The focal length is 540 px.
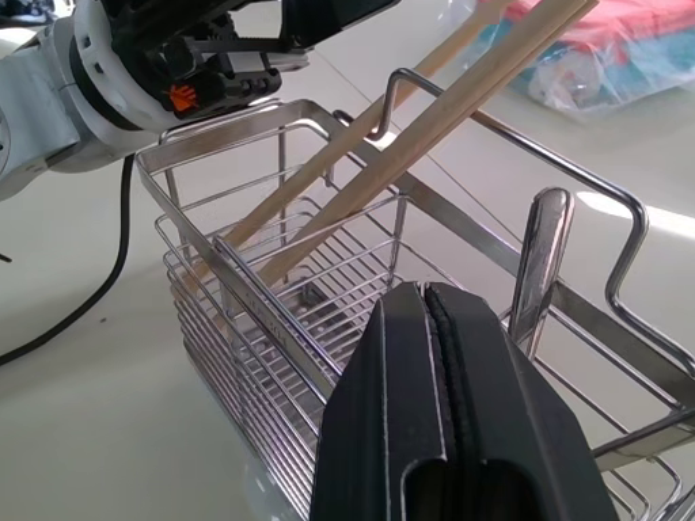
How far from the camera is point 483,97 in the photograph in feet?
0.581

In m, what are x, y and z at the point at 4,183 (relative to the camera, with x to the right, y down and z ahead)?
(-0.144, -0.032, 0.220)

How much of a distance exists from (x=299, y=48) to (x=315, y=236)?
3.39 inches

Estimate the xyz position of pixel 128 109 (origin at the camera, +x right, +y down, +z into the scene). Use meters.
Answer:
(-0.084, -0.058, 0.203)

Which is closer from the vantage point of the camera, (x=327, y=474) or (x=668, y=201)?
(x=327, y=474)

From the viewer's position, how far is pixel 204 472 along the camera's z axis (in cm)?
25.6

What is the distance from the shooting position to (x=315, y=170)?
187mm

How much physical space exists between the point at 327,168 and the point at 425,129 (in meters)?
0.037

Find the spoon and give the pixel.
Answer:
(535, 269)

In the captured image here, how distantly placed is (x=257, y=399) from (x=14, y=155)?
0.469 ft

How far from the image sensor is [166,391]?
0.288 metres

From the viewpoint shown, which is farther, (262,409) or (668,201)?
(668,201)

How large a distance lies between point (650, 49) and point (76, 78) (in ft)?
1.947

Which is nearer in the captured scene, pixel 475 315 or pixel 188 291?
pixel 475 315

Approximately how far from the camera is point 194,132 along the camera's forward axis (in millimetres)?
210

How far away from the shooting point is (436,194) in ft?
0.629

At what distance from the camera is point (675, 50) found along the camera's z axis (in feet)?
1.953

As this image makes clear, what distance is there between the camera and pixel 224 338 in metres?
0.219
